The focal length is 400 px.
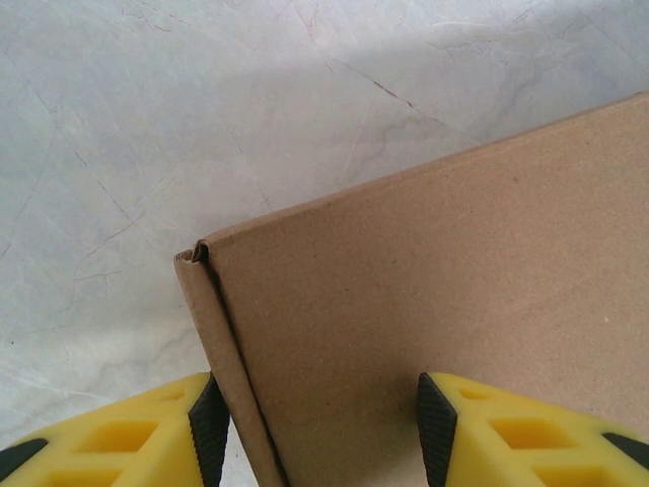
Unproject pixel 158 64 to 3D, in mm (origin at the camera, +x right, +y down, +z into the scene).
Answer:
(-51, -58, 126)

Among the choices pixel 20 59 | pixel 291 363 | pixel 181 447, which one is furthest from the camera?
pixel 20 59

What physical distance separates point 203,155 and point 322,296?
2.63 inches

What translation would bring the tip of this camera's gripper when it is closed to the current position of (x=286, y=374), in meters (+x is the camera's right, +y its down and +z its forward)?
(-0.008, -0.005, -0.001)

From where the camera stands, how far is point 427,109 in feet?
0.493

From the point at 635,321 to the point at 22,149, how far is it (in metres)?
0.191

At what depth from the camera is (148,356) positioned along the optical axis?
126 mm

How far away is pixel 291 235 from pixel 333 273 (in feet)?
0.044

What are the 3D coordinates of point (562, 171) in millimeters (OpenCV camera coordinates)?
(69, -21, 112)

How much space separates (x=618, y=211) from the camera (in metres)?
0.115

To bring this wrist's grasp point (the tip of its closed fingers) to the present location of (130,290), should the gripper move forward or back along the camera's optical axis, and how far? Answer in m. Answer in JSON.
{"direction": "forward", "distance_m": 0.032}

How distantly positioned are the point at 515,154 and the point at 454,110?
0.051 meters

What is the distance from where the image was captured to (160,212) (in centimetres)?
12.7

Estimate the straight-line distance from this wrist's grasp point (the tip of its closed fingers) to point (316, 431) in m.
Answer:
0.009

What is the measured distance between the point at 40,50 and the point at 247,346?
109 millimetres

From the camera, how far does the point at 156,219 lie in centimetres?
12.6

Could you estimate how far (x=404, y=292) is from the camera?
10.0cm

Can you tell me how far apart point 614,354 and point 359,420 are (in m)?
0.081

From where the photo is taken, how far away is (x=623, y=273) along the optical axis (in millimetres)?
118

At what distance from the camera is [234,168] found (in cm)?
13.2

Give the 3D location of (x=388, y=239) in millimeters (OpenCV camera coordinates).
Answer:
(17, -1, 99)

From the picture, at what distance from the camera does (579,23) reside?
0.168 metres

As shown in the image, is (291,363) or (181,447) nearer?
(181,447)

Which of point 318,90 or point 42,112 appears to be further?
point 318,90

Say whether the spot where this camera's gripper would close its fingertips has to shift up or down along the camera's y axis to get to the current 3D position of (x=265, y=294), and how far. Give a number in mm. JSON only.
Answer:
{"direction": "up", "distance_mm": 24}

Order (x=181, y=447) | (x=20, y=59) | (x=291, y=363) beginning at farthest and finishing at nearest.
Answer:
(x=20, y=59), (x=291, y=363), (x=181, y=447)

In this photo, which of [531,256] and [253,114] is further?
[253,114]
